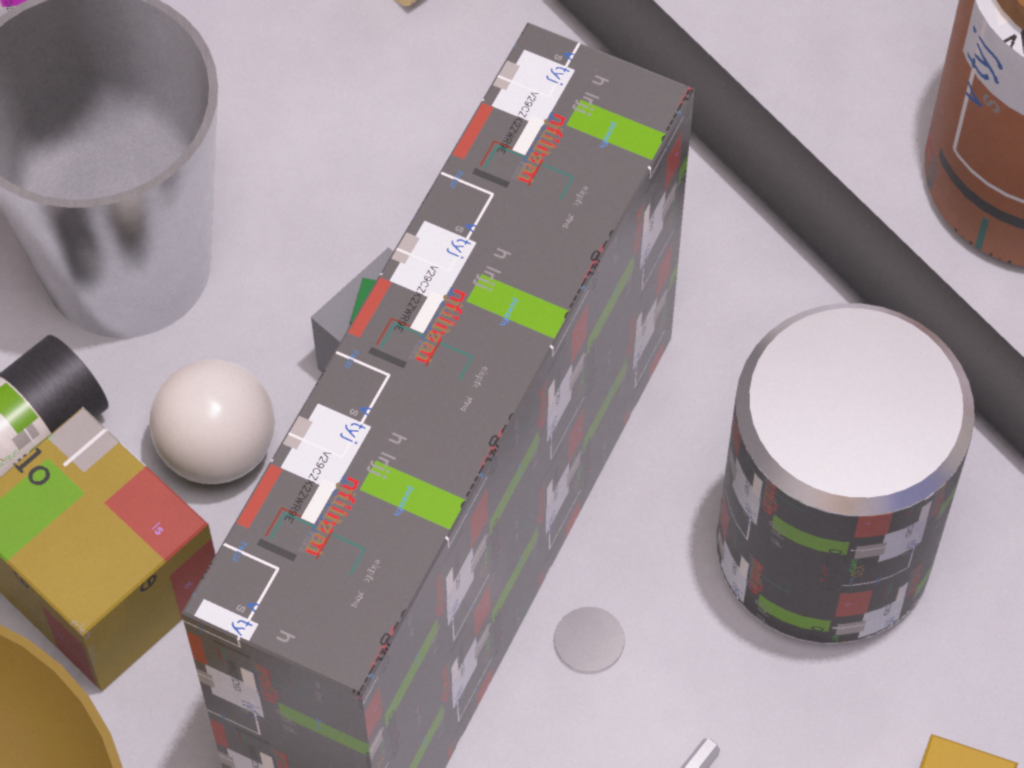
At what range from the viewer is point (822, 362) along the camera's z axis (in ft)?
2.951

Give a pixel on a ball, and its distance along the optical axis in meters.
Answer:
(212, 421), 0.969 meters

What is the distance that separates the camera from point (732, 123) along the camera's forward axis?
41.04 inches

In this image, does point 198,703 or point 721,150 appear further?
point 721,150

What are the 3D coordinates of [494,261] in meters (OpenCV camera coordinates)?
(-0.005, -0.036, 0.858)

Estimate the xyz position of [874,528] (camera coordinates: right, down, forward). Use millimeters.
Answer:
(112, 44, 889)

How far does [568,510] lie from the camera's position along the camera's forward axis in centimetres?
97.5

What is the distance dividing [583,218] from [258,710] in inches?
6.88

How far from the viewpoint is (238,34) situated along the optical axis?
1091 millimetres

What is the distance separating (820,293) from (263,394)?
0.206 m

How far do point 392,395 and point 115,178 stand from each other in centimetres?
24.8

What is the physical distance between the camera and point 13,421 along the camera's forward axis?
0.979 m

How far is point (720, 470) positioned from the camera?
1005 mm

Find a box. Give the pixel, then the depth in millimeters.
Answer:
(453, 426), 832 millimeters

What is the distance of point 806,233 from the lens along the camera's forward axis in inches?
40.56

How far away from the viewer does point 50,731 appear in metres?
0.936

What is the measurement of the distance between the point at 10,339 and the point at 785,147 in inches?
11.23

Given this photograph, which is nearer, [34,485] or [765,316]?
[34,485]

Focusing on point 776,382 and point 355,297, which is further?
point 355,297
